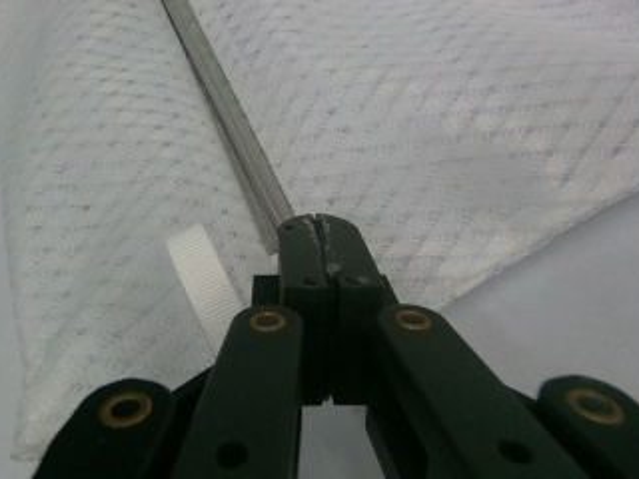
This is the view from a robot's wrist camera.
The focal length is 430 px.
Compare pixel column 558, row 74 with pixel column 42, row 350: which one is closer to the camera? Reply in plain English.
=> Pixel column 558, row 74 and pixel column 42, row 350 differ in depth, and the closer of them is pixel column 42, row 350.
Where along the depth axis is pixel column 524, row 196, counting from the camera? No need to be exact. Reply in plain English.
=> The distance between the lens and pixel column 524, row 196 is 5in.
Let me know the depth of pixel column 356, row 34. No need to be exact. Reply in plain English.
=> As far as I can tell, pixel column 356, row 34 is 6in from the camera.
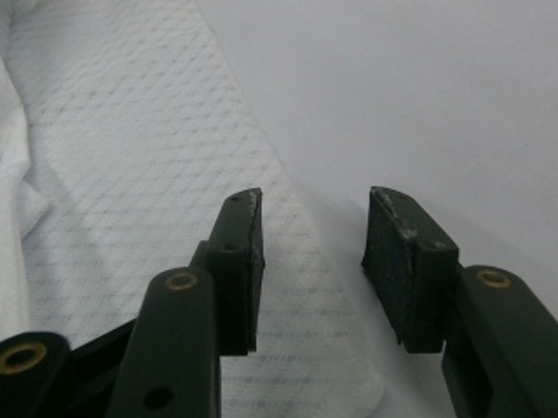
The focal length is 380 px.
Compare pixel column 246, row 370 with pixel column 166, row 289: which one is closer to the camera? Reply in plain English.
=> Pixel column 246, row 370 and pixel column 166, row 289 differ in depth, and the closer of them is pixel column 166, row 289.
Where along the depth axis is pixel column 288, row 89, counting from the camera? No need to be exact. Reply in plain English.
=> The distance between the lens and pixel column 288, row 89 is 6in.
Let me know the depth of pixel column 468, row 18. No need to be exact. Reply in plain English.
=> As far as I can tell, pixel column 468, row 18 is 6in from the camera.
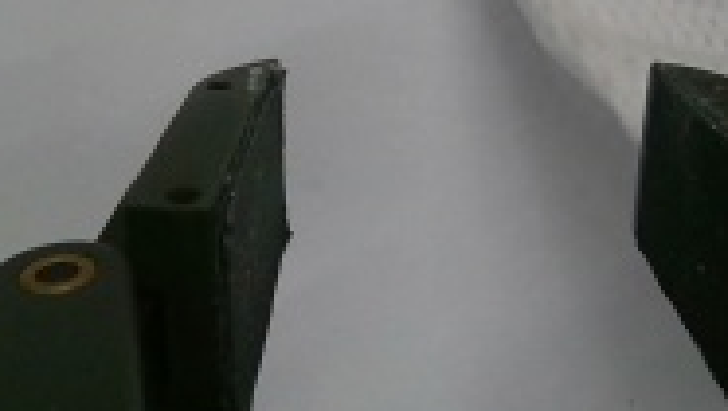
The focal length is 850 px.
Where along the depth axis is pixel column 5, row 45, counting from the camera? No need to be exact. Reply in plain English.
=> The distance between the lens and pixel column 5, row 45 is 7in.
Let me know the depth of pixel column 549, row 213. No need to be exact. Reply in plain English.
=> As far as I can tell, pixel column 549, row 213 is 8in from the camera.
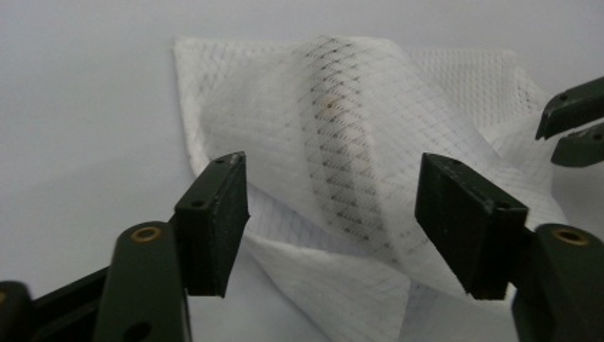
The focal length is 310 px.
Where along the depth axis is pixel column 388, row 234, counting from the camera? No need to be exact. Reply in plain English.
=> The distance between the lens and pixel column 388, row 234 is 5in.
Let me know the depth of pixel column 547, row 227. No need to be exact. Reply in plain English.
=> As far as I can tell, pixel column 547, row 227 is 3in from the camera.
